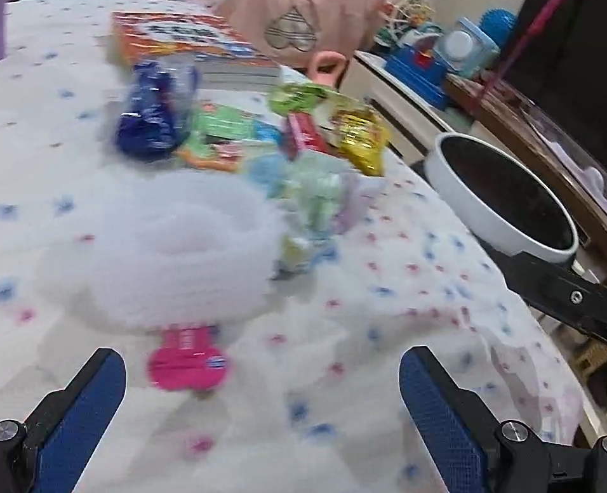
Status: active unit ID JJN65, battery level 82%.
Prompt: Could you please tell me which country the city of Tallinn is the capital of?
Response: Estonia

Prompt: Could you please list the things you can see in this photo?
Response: I can see shiny wrappers, a fluffy white item, a small pink object, a thick book or box, a spotted cloth, a round white-rimmed object and two gripper fingers.

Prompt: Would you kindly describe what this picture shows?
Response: A gripper is open above a white cloth with colourful spots, facing a fluffy white item, a pink object and a pile of colourful wrappers, with household clutter behind.

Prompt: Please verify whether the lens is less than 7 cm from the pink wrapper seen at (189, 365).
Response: No.

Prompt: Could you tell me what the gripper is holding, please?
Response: Nothing; its fingers are open.

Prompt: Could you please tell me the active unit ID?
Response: JJN65

